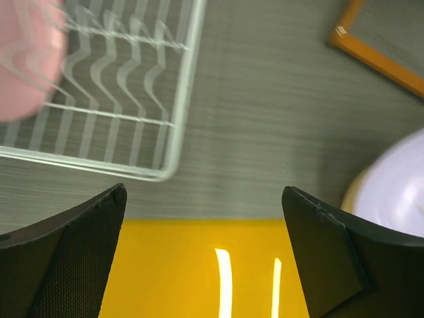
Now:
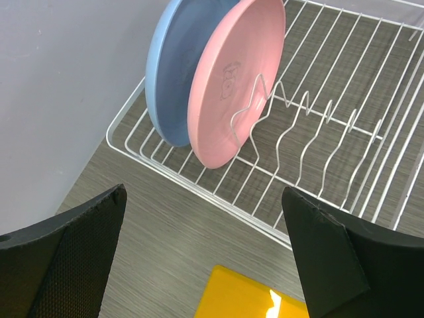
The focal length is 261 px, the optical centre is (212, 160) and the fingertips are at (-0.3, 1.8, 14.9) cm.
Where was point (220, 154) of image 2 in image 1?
[19, 104]
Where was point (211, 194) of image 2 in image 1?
[30, 151]
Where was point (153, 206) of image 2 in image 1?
out of view
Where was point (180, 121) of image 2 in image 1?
out of view
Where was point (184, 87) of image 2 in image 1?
out of view
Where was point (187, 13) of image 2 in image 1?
out of view
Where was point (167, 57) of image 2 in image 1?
out of view
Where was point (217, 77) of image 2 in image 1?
out of view
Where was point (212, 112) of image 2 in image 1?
out of view
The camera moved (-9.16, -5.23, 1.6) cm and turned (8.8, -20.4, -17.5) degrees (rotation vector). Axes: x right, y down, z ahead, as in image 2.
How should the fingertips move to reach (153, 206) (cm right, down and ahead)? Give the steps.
Match in image 1: out of view, so can't triangulate
Depth by eye ~ 38.4 cm
Right of the camera = (x - centre x) * depth / focal length = (153 - 212) * 38.4 / 261 = -8.7 cm
Down from the camera = (y - centre y) * depth / focal length = (206 - 160) * 38.4 / 261 = 6.8 cm
From the fingertips = (right, down, depth) - fingertips = (-8.7, 6.8, 38.4) - (-0.3, 1.8, 14.9) = (-8.4, 5.0, 23.5) cm
Between the fingers? no
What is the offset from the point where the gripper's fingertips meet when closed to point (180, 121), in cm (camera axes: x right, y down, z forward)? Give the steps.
Match in image 1: out of view, so can't triangulate
Depth by eye ~ 31.5 cm
Right of the camera = (x - centre x) * depth / focal length = (180 - 212) * 31.5 / 261 = -3.9 cm
Down from the camera = (y - centre y) * depth / focal length = (121 - 160) * 31.5 / 261 = -4.7 cm
From the fingertips = (right, down, depth) - fingertips = (-3.9, -4.7, 31.5) - (-0.3, 1.8, 14.9) = (-3.6, -6.5, 16.6) cm
Between the fingers? no
